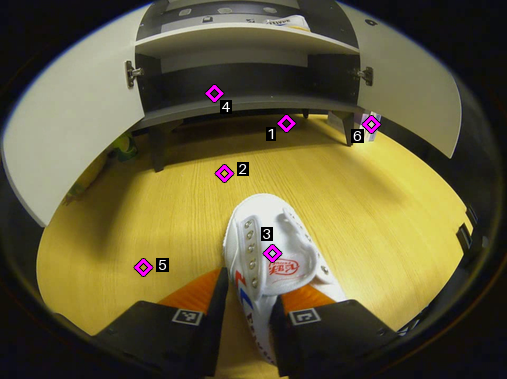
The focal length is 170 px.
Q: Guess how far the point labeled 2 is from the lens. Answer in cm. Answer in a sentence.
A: The camera's distance to the point labeled 2 comes out to 28.5cm.
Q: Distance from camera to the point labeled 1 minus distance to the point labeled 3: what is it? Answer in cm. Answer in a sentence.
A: Along the optical axis, the point labeled 1 is offset behind the point labeled 3 by 34.8cm.
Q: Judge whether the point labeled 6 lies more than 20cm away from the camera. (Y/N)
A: Y.
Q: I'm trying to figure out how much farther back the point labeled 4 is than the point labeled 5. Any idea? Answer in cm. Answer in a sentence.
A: With the point labeled 5 set to zero depth, the point labeled 4 sits at 19.7cm.
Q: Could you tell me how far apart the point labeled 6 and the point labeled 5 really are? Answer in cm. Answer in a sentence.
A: distance from the point labeled 6 to the point labeled 5 is roughly 60.6cm
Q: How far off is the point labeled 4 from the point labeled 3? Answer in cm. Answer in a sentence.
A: The direct distance between the point labeled 3 and the point labeled 4 works out to 41.7cm.
